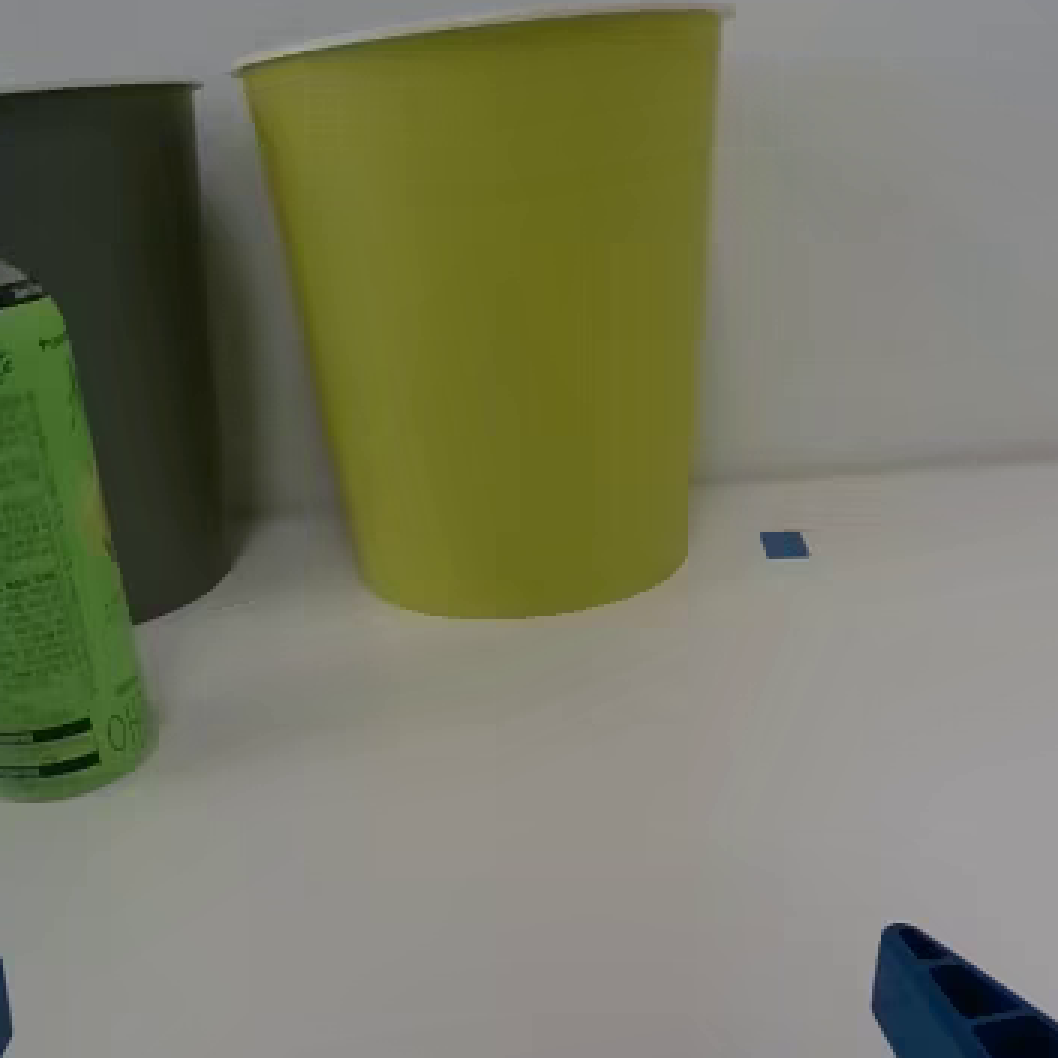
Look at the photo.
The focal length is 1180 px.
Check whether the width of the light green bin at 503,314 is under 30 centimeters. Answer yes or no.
Yes
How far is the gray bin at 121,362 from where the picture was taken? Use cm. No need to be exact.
50 centimeters
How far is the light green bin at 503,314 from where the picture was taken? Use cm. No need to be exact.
45 centimeters
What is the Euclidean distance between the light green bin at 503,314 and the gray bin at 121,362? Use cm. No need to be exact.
17 centimeters
